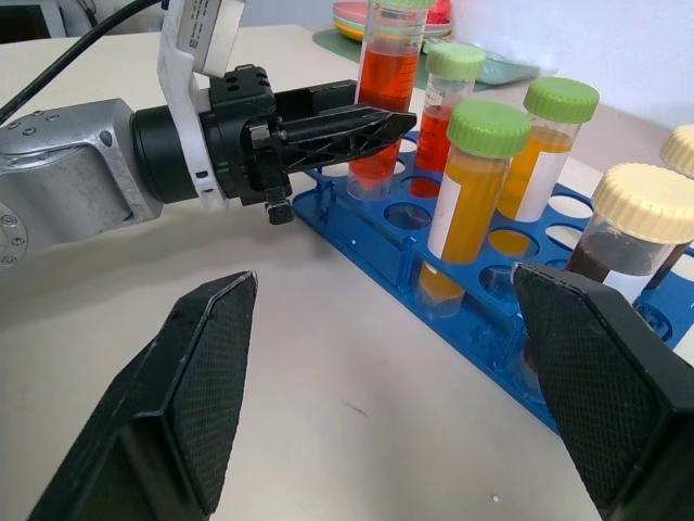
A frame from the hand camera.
> Check whether the distance from the camera to the spot at pixel <412, 494> exceeds 8 cm.
yes
> Check whether the distance from the camera to the spot at pixel <128, 323> exceeds 10 cm.
yes
> Check whether the distance from the camera to the spot at pixel <22, 179> exceeds 43 cm.
no
> Check whether the distance from the camera to the spot at pixel <193, 365> exceeds 9 cm.
no
> Check whether the distance from the camera to the spot at pixel <131, 301> exceeds 20 cm.
yes
> Check whether the distance from the camera to the spot at pixel <89, 205> exceeds 30 cm.
no
> What's the as-the-crow-flies distance from the spot at pixel <131, 301> to the spot at pixel <193, 365>, in cm? Number only.
20.2
